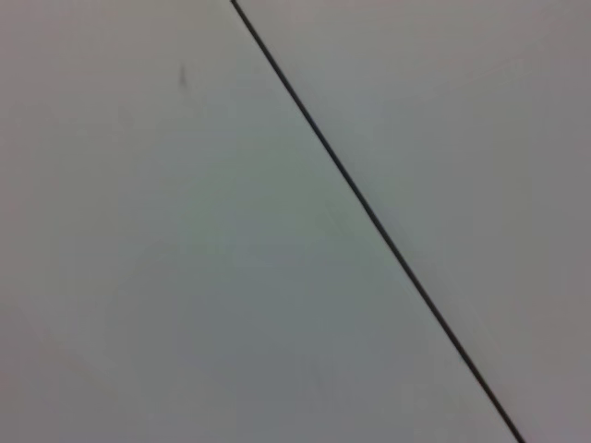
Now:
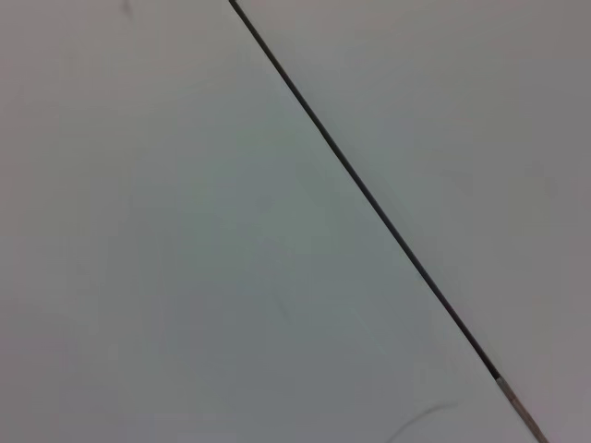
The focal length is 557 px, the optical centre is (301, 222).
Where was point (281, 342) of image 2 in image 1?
[314, 418]
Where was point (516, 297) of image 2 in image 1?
[559, 388]
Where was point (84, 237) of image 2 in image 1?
[127, 298]
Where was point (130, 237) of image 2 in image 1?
[171, 301]
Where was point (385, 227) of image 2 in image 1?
[425, 306]
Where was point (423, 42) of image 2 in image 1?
[469, 124]
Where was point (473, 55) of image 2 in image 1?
[519, 139]
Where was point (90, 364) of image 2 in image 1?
[125, 425]
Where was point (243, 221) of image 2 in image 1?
[282, 292]
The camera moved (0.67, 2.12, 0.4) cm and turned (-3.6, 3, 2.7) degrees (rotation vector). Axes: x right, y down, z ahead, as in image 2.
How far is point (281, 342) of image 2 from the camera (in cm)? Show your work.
Same point in image 1: (314, 418)
Lens distortion: small
With the camera's turn undone = (314, 418) rotated by (3.6, -3, -2.7) degrees = (293, 379)
Shift in y = 379 − 342 = 37 px
Pixels from centre = 379 − 222 = 157 px
Depth = (focal length × move down − pixels from centre × move ahead) / shift = (557 × 2.12 − 157 × 0.4) / 37 = (1180.84 − 62.8) / 37 = 1118.04 / 37 = 30.2 cm
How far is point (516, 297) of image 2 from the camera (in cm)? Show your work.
Same point in image 1: (559, 388)
Lens distortion: small
With the camera's turn undone = (559, 388) rotated by (3.6, -3, -2.7) degrees = (527, 336)
Shift in y = 336 − 297 = 39 px
Pixels from centre = 336 − 222 = 114 px
Depth = (focal length × move down − pixels from centre × move ahead) / shift = (557 × 2.12 − 114 × 0.4) / 39 = (1180.84 − 45.6) / 39 = 1135.24 / 39 = 29.1 cm
